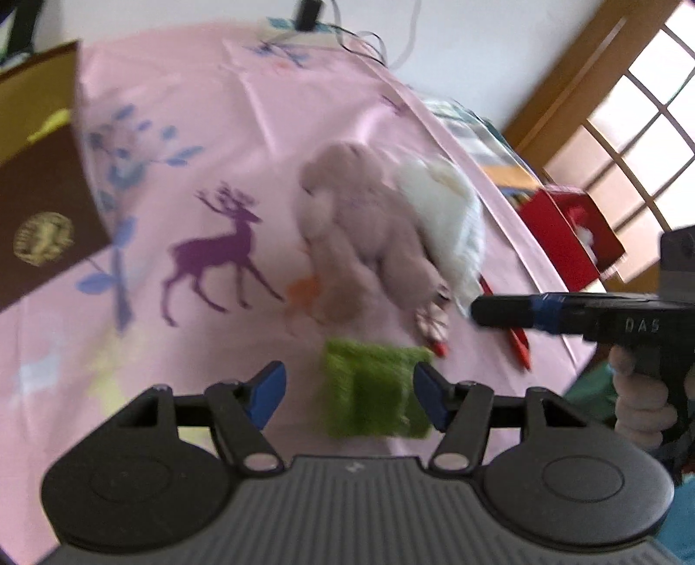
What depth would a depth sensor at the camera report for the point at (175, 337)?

18.0cm

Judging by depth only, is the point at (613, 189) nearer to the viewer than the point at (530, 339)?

Nope

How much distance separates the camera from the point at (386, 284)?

23.1cm

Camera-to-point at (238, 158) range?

27.3cm

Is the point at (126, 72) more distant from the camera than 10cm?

Yep

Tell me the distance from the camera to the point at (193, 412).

8.1cm

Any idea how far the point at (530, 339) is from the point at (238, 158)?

33.4cm

